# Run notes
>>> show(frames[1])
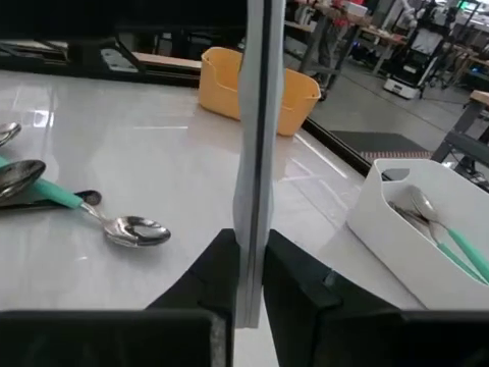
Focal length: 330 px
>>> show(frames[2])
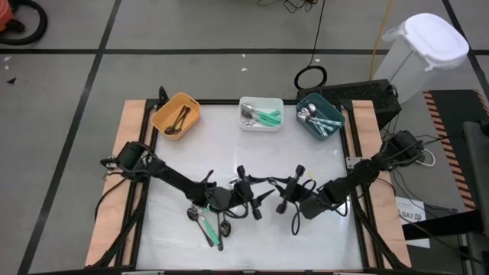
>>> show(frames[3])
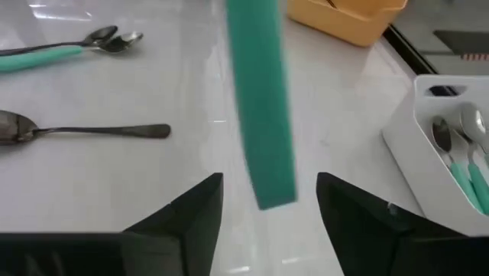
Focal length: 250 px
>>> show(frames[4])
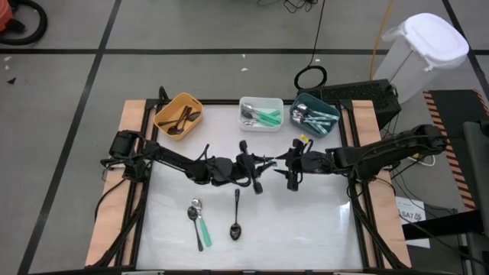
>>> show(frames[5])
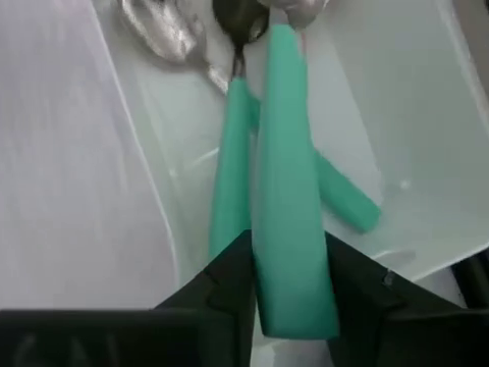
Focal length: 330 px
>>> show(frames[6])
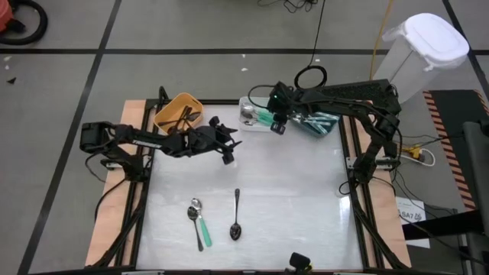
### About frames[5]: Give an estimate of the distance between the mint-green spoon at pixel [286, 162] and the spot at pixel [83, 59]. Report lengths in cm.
Around 15 cm

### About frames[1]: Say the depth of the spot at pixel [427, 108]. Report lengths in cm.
Around 468 cm

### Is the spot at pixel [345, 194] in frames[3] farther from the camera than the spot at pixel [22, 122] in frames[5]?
No

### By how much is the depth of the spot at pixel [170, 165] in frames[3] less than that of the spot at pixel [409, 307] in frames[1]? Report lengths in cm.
6 cm

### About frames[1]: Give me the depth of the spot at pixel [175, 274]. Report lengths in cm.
Around 26 cm

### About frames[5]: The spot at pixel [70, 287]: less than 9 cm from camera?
No

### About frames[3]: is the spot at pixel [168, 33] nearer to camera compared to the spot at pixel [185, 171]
No

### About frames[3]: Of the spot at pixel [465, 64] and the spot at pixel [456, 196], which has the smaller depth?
The spot at pixel [456, 196]

